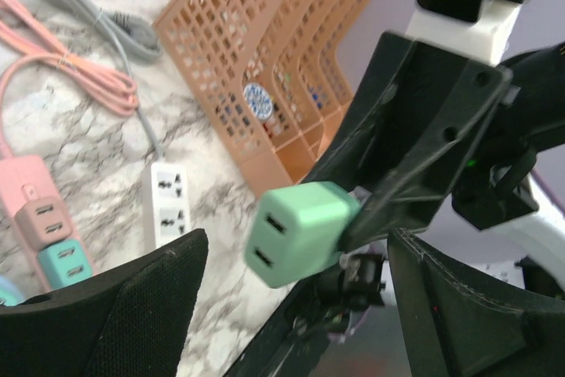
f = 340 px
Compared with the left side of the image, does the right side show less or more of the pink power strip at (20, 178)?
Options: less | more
less
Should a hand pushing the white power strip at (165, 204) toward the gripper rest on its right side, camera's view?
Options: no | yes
no
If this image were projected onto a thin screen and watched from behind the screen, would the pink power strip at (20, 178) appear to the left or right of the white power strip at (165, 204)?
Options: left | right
right
